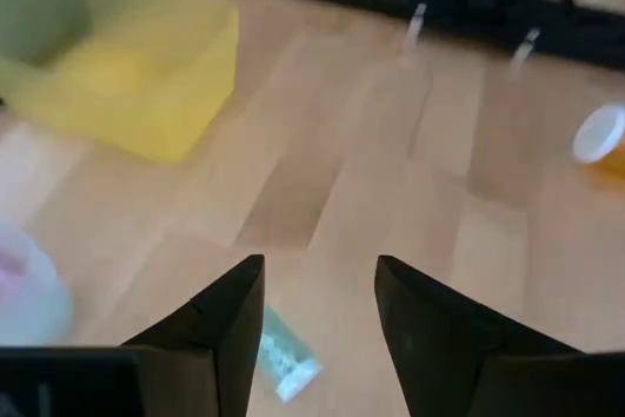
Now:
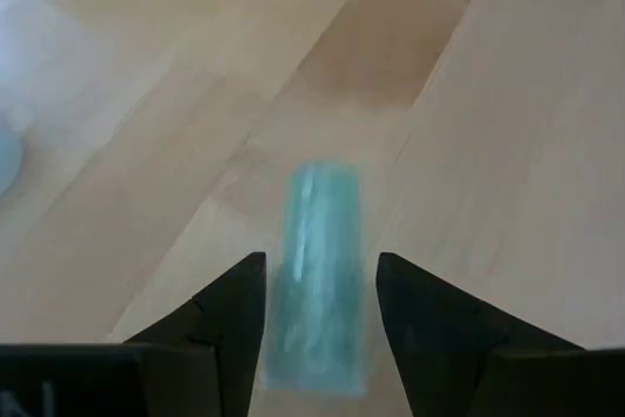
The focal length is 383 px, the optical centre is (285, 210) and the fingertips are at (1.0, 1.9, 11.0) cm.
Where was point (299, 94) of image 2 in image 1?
[246, 241]
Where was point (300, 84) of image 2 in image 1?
[246, 234]
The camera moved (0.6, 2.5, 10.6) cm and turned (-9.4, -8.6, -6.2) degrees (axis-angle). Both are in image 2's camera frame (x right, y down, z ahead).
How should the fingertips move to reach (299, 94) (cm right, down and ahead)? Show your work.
In image 1: (246, 241)
Lens distortion: small
Corrected for the turn = (246, 241) rotated by (9.4, 8.6, 6.2) degrees = (304, 177)
Shift in y = 177 - 94 = 83 px
Pixels from centre = 177 - 210 = -33 px
Depth = (focal length * move down - pixels from centre * move ahead) / shift = (383 * 2.5 - (-33) * 10.6) / 83 = (957.5 - (-349.8)) / 83 = 1307.3 / 83 = 15.8 cm
Right of the camera = (x - centre x) * depth / focal length = (299 - 285) * 15.8 / 383 = 0.6 cm
Down from the camera = (y - centre y) * depth / focal length = (94 - 210) * 15.8 / 383 = -4.8 cm
From the fingertips = (right, down, depth) - fingertips = (0.6, -4.8, 15.8) - (1.0, 1.9, 11.0) = (-0.4, -6.7, 4.8) cm
Is that point where the fingertips would close? no
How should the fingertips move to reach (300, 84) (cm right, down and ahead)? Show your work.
In image 1: (246, 234)
Lens distortion: small
Corrected for the turn = (246, 234) rotated by (9.4, 8.6, 6.2) degrees = (305, 170)
Shift in y = 170 - 84 = 86 px
Pixels from centre = 170 - 210 = -40 px
Depth = (focal length * move down - pixels from centre * move ahead) / shift = (383 * 2.5 - (-40) * 10.6) / 86 = (957.5 - (-424)) / 86 = 1381.5 / 86 = 16.1 cm
Right of the camera = (x - centre x) * depth / focal length = (300 - 285) * 16.1 / 383 = 0.6 cm
Down from the camera = (y - centre y) * depth / focal length = (84 - 210) * 16.1 / 383 = -5.3 cm
From the fingertips = (right, down, depth) - fingertips = (0.6, -5.3, 16.1) - (1.0, 1.9, 11.0) = (-0.4, -7.2, 5.1) cm
Is that point where the fingertips would close? no
